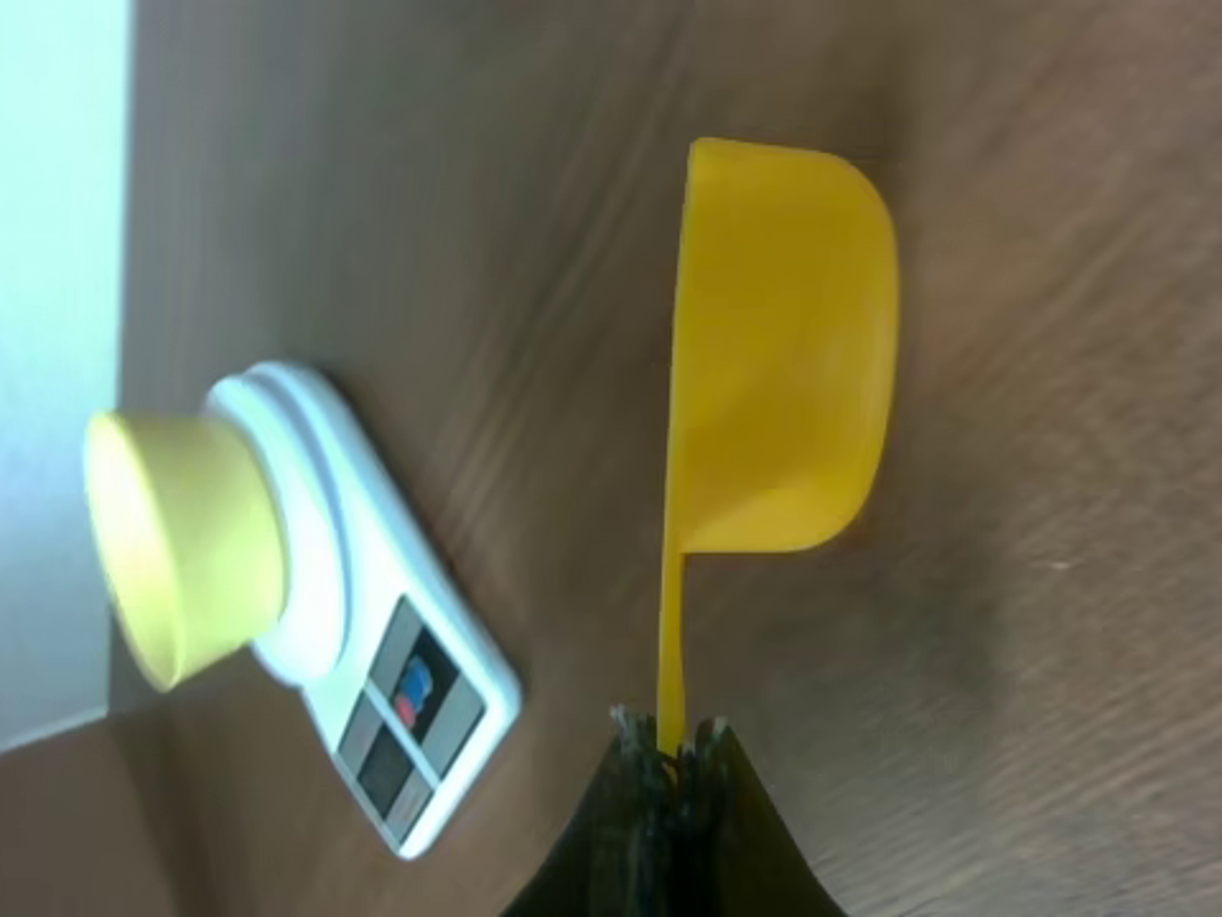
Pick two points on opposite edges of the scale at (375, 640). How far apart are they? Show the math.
Actual size ≈ 20.9 cm
Edges: (171, 418), (432, 840)
Size in pixels = √((432 − 171)² + (840 − 418)²) = 496 px
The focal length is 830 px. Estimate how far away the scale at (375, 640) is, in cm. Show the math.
Distance from the camera = focal length × actual size / size in pixels = 830 × 20.9 / 496 = 35.0 cm
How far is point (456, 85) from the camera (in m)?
0.268
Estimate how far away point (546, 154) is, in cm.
24.3
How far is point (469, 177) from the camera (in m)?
0.272
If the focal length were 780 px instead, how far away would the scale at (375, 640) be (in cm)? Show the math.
Distance from the camera = focal length × actual size / size in pixels = 780 × 20.9 / 496 = 32.9 cm
